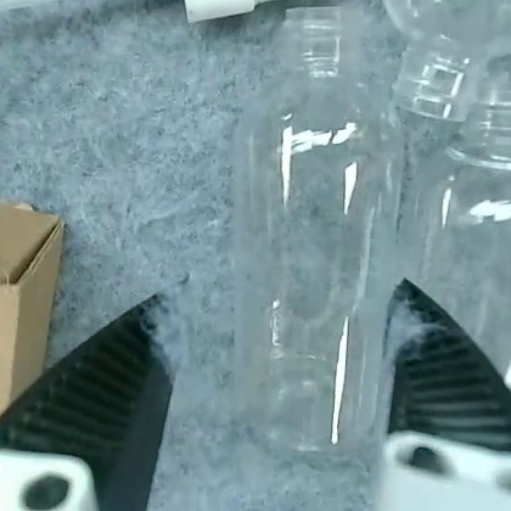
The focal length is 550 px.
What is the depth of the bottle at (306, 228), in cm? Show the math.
Real size: about 4.8 cm
Endpoints: (235, 226), (394, 232)
Size in the image = sqrt((394 - 235)^2 + (232 - 226)^2) = 159 px
Distance = focal length * real size / size in the image = 550 * 4.8 / 159 = 16.6 cm
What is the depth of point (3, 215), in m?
0.16
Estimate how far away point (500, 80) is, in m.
0.15
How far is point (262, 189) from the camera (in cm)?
16.3
